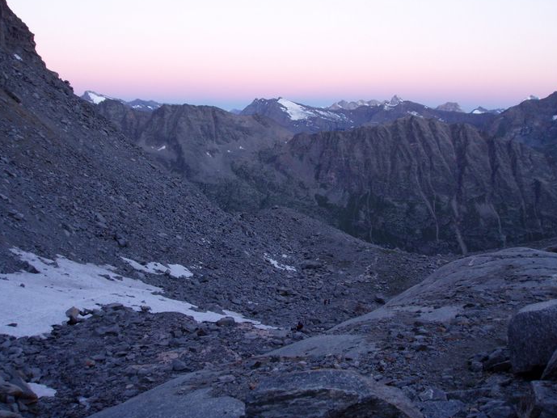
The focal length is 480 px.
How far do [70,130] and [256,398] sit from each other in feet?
120

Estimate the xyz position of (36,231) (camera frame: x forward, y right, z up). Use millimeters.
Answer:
(23906, -11949, -1123)

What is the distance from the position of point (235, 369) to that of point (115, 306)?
386 inches

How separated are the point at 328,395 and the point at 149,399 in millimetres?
4999

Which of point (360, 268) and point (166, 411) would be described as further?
point (360, 268)

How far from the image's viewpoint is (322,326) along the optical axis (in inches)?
940

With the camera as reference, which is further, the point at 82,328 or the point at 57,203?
the point at 57,203

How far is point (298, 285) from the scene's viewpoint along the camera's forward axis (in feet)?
112

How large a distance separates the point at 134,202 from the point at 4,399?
24516mm

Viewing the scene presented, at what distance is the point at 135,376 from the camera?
44.4 ft

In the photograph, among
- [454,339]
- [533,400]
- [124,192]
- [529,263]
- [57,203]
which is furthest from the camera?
[124,192]

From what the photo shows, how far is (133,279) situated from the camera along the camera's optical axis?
25.0 meters

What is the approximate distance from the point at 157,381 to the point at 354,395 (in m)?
7.68

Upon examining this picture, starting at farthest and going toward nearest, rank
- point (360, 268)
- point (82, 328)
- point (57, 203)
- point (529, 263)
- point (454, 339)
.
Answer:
point (360, 268) > point (57, 203) > point (529, 263) > point (82, 328) > point (454, 339)

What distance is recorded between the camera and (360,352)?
12.0m

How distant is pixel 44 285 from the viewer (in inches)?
784

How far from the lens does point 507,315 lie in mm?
14272

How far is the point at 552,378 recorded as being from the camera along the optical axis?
7.68m

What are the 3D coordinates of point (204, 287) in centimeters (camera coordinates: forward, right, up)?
(2730, -416, -444)

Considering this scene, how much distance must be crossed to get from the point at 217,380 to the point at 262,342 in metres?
7.05

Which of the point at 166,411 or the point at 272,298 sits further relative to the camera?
the point at 272,298

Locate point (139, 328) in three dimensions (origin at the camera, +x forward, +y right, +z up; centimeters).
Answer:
(1785, -514, -442)

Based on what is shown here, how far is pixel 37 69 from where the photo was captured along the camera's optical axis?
45220 mm
